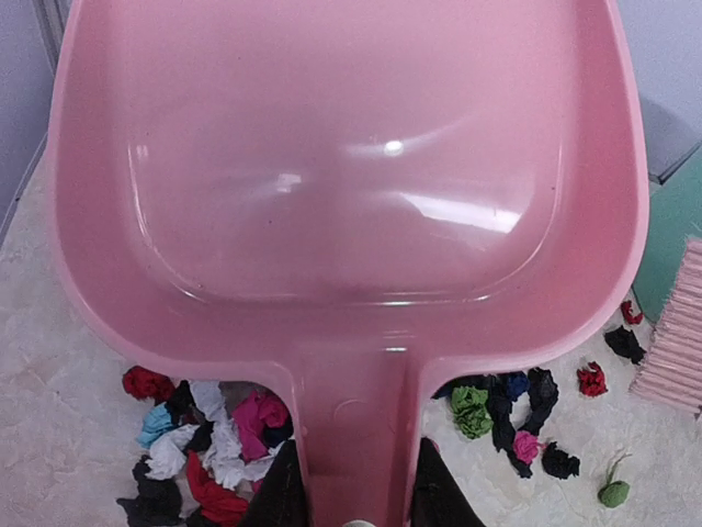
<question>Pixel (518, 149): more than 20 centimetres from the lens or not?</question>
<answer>no</answer>
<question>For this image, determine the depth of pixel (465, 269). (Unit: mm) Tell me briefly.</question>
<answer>From the viewpoint of this photo, pixel (465, 269) is 102 millimetres away.</answer>
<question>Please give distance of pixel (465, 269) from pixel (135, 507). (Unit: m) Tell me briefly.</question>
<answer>In the real scene, pixel (465, 269) and pixel (135, 507) are separated by 0.301 metres, point to point.</answer>
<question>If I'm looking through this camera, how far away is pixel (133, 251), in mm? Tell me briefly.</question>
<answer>Pixel (133, 251) has a depth from the camera of 92 millimetres.</answer>
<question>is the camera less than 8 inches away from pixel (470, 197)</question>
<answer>yes</answer>
